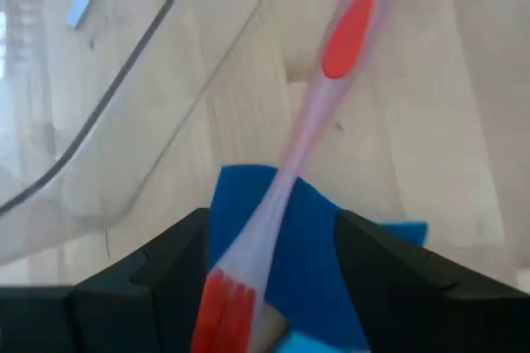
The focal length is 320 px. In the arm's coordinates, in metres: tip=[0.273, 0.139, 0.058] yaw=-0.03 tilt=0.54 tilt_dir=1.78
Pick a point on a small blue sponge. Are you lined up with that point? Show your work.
Small blue sponge: at (307, 294)
Where the gripper would land: (279, 229)
Gap right in the image ≈ 0.014 m
Gap up in the image ≈ -0.032 m
Image right, in the arm's axes = (cos(yaw), sin(yaw)) = (cos(-0.03), sin(-0.03)) = (1.000, -0.030)
Image up, in the arm's axes = (-sin(yaw), cos(yaw)) = (0.030, 1.000)
Move = gap right × image right + gap up × image up = 0.014 × (1.000, -0.030) + (-0.032) × (0.030, 1.000) = (0.013, -0.032) m
New position = tip + move = (0.273, 0.139) + (0.013, -0.032) = (0.286, 0.107) m
Distance to move = √(0.013² + (-0.032)²) = 0.035 m
Lined up (within 0.02 m)? 0.035 ≥ 0.02, so no
